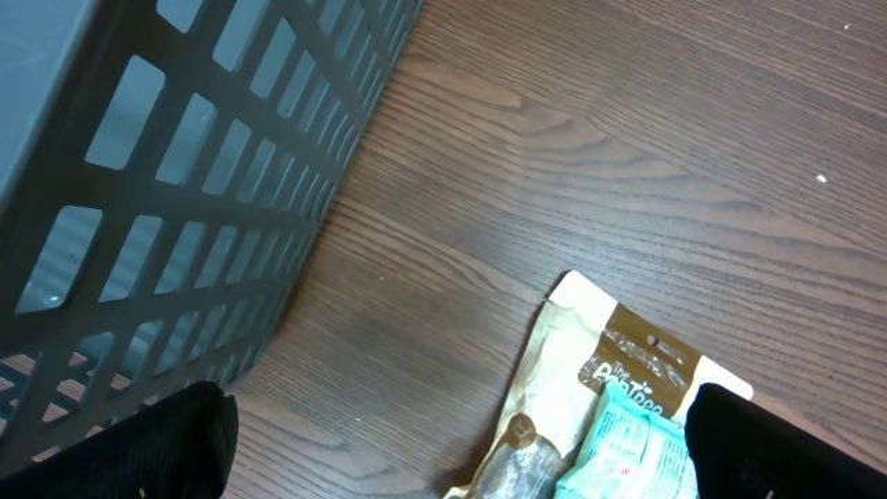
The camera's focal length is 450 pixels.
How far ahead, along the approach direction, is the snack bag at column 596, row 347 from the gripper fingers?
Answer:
That'd be 7.1 inches.
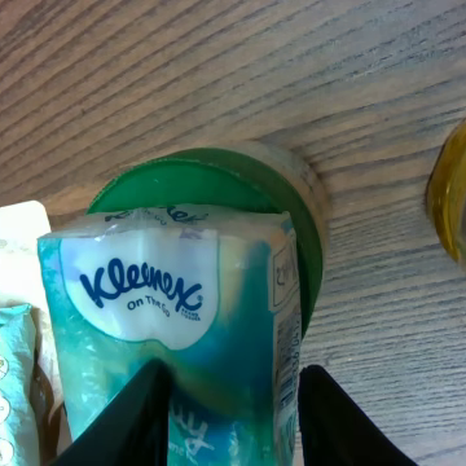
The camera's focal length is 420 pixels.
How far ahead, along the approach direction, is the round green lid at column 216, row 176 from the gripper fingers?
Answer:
That'd be 1.0 inches.
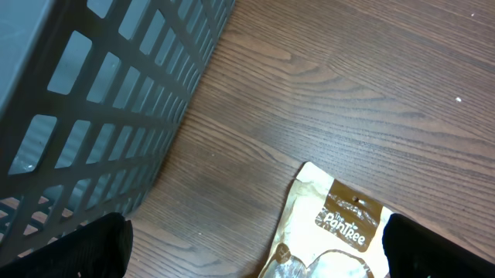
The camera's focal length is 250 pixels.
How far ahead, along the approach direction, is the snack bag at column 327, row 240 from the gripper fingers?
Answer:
That'd be 5.8 inches.
